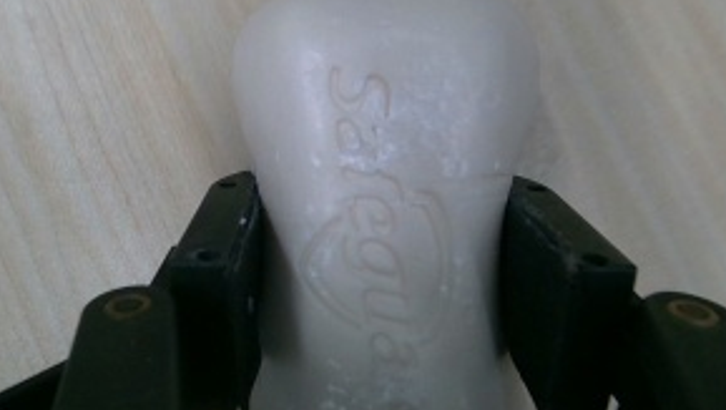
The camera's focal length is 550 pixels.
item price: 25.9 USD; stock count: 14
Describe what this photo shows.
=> A whitish bar of soap with narrowed sides and engraved lettering sits between two black gripper fingers. Beneath it is a light surface with a wood-grain pattern.
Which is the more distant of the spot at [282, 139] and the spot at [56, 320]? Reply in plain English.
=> That would be the spot at [56, 320].
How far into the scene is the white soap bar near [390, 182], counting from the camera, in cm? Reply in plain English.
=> Estimated at 8 cm.
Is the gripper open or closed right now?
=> Partly open, around an object
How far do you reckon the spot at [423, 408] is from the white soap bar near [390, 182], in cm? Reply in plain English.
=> ~3 cm
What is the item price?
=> 25.9 USD
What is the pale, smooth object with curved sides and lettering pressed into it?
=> It is a bar of soap.
